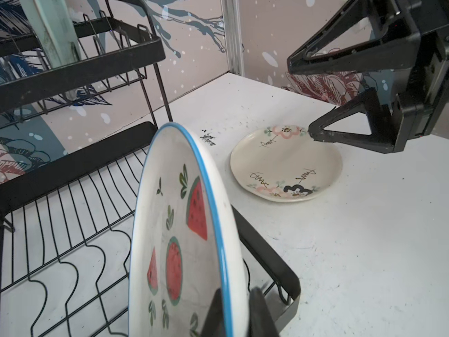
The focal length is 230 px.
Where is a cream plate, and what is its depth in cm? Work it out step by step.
Pixel: (285, 166)
Opposite edges: (230, 167), (341, 159)
Size in the image = sqrt((341 - 230)^2 + (167 - 159)^2) = 111 px
True size ≈ 19.4 cm
Distance = focal length * true size / size in the image = 230 * 19.4 / 111 = 40.2 cm
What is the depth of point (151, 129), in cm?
48.3
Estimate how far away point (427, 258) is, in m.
0.298
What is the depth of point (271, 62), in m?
0.735
